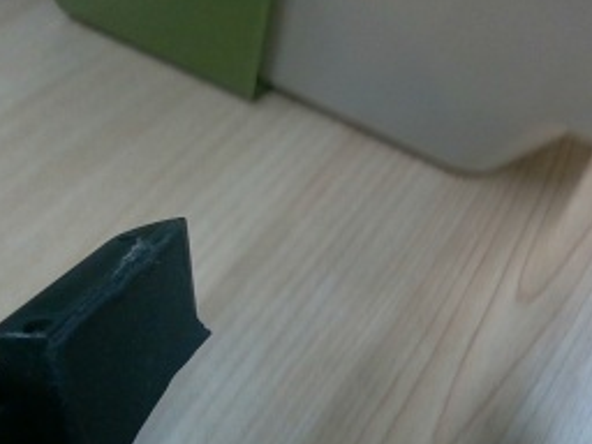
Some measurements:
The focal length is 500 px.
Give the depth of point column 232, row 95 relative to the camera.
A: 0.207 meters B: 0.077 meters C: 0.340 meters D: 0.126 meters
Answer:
A
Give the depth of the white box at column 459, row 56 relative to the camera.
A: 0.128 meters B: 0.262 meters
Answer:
A
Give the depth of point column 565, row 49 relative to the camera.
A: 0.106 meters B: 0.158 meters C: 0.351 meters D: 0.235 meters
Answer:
A
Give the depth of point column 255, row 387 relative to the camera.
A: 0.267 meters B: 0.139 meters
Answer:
B
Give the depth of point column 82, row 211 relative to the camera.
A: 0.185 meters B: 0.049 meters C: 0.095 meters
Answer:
A
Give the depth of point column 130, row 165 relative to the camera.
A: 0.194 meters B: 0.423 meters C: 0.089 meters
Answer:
A
